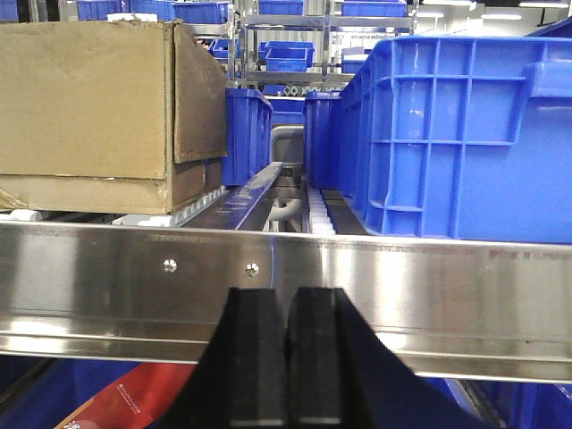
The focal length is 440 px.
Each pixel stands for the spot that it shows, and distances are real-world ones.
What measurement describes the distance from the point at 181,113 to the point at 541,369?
0.397 m

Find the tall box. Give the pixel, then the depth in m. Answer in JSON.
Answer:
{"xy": [90, 97], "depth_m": 0.444}

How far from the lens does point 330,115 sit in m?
0.772

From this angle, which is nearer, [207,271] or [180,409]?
[180,409]

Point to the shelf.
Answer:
[368, 21]

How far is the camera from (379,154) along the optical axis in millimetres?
382

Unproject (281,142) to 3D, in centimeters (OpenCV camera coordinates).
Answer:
(-0.8, -16.7, 125.4)

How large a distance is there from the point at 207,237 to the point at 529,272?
22.1 cm

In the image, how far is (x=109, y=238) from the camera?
306 millimetres

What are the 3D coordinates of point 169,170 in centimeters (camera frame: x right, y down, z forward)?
(-12.2, -3.2, 46.5)

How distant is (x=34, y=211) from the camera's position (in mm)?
472

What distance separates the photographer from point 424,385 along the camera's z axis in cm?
7.4

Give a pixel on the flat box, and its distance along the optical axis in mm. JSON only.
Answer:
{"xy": [90, 192], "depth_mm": 465}

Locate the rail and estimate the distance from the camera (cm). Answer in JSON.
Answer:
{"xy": [448, 286], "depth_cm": 30.4}

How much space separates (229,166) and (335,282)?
0.500 meters

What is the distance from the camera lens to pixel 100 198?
467 mm

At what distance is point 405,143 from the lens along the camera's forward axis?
0.352m

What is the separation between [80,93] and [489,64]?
0.377 m

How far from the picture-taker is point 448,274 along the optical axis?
0.991 ft

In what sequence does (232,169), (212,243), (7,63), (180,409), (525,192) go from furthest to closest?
1. (232,169)
2. (7,63)
3. (525,192)
4. (212,243)
5. (180,409)

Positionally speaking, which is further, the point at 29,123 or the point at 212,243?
the point at 29,123
